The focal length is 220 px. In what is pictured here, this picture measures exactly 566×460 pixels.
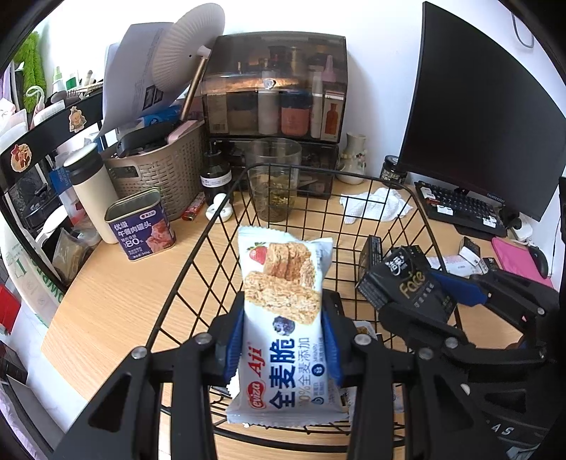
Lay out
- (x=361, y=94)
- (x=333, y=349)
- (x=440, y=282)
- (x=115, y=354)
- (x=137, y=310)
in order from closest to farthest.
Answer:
(x=333, y=349)
(x=440, y=282)
(x=115, y=354)
(x=137, y=310)
(x=361, y=94)

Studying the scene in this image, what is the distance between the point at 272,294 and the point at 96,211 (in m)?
0.35

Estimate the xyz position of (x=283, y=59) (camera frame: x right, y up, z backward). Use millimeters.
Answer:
(6, 311, -278)

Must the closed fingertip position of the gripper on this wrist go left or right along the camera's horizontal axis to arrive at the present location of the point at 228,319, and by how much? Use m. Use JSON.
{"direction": "left", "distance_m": 0.023}

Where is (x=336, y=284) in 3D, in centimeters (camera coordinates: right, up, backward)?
(7.6, -5.9, -28.4)

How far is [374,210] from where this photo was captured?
375 millimetres

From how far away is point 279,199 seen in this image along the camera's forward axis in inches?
13.36

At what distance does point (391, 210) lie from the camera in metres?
0.37

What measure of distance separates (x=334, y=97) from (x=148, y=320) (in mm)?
421

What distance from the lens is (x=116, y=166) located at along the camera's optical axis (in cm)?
26.9

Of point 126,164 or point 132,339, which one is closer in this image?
point 132,339

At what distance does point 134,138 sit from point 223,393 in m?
0.36

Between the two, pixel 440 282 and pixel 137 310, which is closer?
pixel 440 282

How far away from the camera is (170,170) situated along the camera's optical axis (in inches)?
11.94

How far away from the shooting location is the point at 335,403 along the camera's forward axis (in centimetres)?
7.8

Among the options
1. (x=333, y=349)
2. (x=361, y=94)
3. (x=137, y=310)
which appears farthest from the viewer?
(x=361, y=94)

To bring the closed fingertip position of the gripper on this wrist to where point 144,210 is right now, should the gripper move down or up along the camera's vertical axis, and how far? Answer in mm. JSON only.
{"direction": "up", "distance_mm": 78}

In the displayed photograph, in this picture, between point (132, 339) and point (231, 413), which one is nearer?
point (231, 413)

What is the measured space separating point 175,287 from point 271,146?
10.87 inches

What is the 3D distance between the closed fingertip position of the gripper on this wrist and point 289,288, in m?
0.03

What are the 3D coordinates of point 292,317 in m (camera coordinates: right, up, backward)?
(0.006, -0.035, -0.096)

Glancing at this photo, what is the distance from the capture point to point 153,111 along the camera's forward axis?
1.046ft

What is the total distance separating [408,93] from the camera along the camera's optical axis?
340 millimetres

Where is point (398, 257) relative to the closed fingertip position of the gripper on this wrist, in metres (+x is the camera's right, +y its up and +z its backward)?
(0.084, 0.023, -0.009)

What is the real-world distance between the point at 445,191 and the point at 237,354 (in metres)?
0.57

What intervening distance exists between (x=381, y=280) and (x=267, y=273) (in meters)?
0.08

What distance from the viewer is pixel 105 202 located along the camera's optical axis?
272 millimetres
